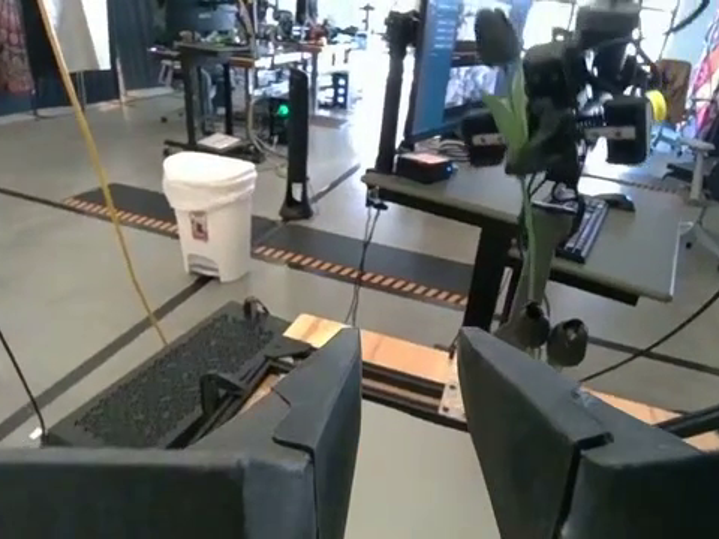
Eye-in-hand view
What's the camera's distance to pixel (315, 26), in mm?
5200mm.
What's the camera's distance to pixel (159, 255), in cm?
280.0cm.
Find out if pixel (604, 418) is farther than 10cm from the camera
Nope.
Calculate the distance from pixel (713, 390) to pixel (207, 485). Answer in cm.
267.8cm.
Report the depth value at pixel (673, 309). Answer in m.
2.703m.
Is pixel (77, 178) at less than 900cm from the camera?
Yep.
